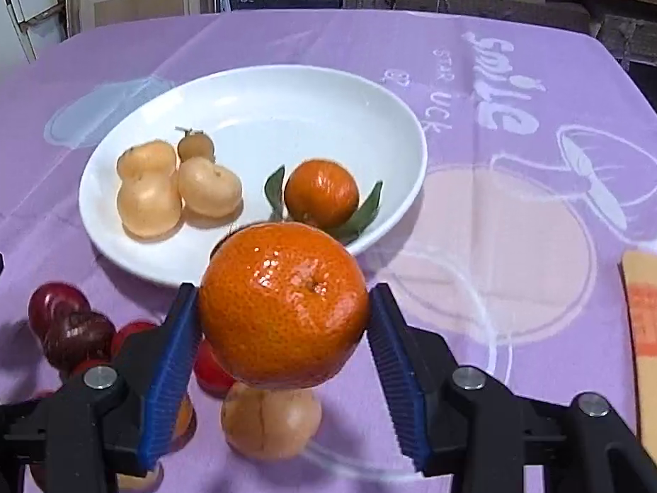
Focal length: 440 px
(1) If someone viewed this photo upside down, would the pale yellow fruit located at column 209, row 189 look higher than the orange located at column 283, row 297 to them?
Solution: no
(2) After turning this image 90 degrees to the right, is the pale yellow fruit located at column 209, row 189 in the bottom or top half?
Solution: top
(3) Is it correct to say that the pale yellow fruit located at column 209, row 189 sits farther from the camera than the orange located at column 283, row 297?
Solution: yes
